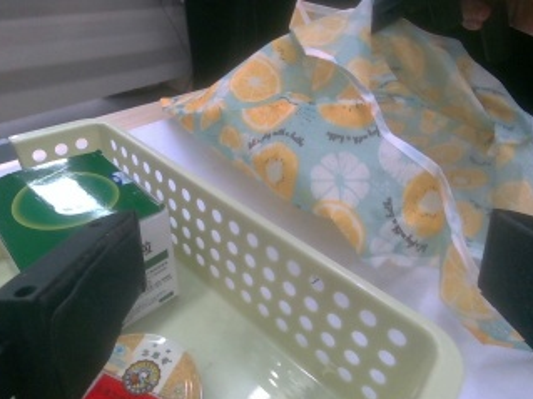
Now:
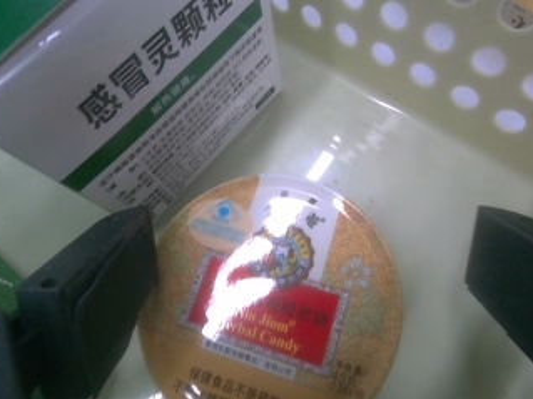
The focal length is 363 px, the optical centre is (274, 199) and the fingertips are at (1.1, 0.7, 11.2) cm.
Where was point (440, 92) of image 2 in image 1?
[254, 306]
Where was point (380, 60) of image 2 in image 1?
[229, 286]
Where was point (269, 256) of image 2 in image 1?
[135, 377]
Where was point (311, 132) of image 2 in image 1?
[188, 320]
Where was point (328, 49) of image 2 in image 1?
[208, 276]
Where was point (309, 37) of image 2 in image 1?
[199, 269]
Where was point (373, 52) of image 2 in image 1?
[226, 282]
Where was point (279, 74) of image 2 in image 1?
[177, 285]
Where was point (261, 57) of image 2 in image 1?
[165, 275]
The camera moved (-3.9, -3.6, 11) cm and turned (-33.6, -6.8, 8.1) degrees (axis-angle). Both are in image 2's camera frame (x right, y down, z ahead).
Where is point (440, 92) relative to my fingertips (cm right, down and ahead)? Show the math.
Same point in image 1: (254, 306)
Lens distortion: small
With the camera's turn undone = (254, 306) rotated by (33.6, 6.8, -8.1) degrees = (298, 86)
Disparity in x = 298 - 440 = -142 px
Pixels from centre = 298 - 274 = 24 px
Depth = (focal length × move right - pixels from centre × move ahead) / disparity = (363 × (-3.9) - 24 × 11) / (-142) = (-1415.7 - 264) / (-142) = -1679.7 / (-142) = 11.8 cm
Right of the camera = (x - centre x) × depth / focal length = (440 - 274) × 11.8 / 363 = 5.4 cm
Down from the camera = (y - centre y) × depth / focal length = (92 - 199) × 11.8 / 363 = -3.5 cm
Offset = (right, down, depth) - fingertips = (5.4, -3.5, 11.8) - (1.1, 0.7, 11.2) = (4.3, -4.2, 0.6) cm
Between the fingers? no
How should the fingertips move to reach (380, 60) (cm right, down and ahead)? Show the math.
Same point in image 1: (229, 286)
Lens distortion: small
With the camera's turn undone = (229, 286) rotated by (33.6, 6.8, -8.1) degrees = (270, 69)
Disparity in x = 270 - 380 = -110 px
Pixels from centre = 270 - 274 = -4 px
Depth = (focal length × move right - pixels from centre × move ahead) / disparity = (363 × (-3.9) - (-4) × 11) / (-110) = (-1415.7 - (-44)) / (-110) = -1371.7 / (-110) = 12.5 cm
Right of the camera = (x - centre x) × depth / focal length = (380 - 274) × 12.5 / 363 = 3.7 cm
Down from the camera = (y - centre y) × depth / focal length = (60 - 199) × 12.5 / 363 = -4.8 cm
Offset = (right, down, depth) - fingertips = (3.7, -4.8, 12.5) - (1.1, 0.7, 11.2) = (2.6, -5.5, 1.3) cm
Between the fingers? no
